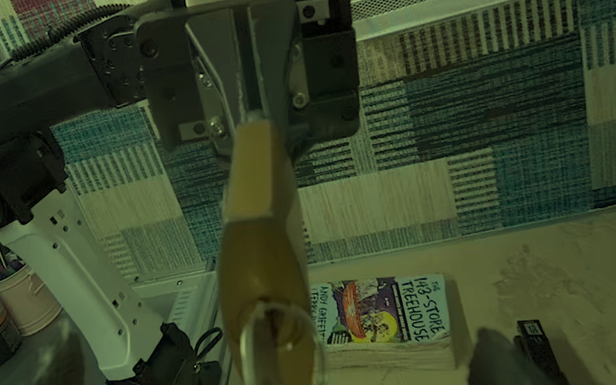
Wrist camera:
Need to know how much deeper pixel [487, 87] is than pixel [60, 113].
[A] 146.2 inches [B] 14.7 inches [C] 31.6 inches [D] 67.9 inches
[B]
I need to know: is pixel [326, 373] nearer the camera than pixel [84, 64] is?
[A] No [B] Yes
[A]
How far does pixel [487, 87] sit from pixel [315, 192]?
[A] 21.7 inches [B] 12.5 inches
[B]
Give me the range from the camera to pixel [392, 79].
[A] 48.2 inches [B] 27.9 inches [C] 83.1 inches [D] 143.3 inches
[B]
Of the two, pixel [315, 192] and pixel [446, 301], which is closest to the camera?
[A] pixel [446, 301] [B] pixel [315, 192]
[A]
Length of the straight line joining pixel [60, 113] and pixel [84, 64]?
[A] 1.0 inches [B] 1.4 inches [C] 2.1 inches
[C]
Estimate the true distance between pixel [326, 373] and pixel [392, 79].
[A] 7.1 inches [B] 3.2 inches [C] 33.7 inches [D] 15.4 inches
[D]
